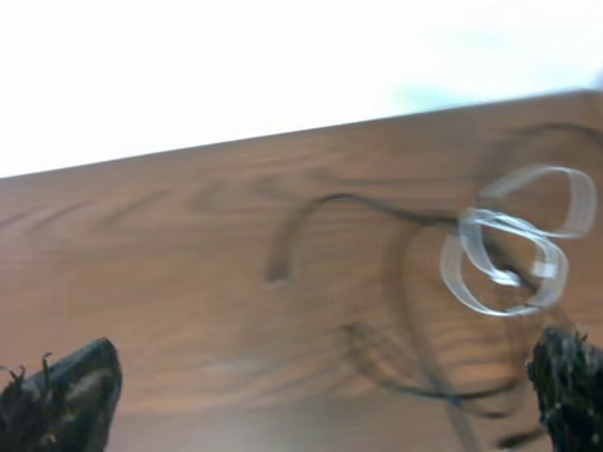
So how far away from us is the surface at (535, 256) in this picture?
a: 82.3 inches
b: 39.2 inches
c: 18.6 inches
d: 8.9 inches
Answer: c
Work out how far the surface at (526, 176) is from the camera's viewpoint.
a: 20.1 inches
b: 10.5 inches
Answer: a
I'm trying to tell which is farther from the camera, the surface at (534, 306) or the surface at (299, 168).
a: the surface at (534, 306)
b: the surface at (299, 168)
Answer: b
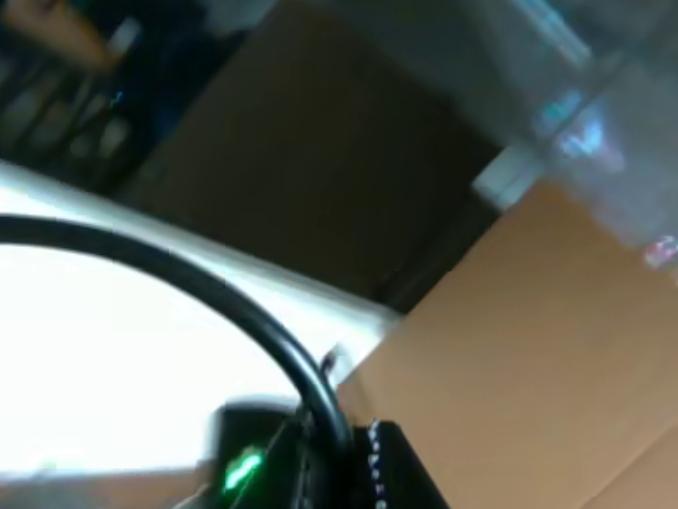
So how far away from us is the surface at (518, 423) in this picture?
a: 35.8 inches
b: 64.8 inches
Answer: a
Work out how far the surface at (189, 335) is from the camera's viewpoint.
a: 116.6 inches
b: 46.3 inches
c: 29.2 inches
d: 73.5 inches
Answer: c
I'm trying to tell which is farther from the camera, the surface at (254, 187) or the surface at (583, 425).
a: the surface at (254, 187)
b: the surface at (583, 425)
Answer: a
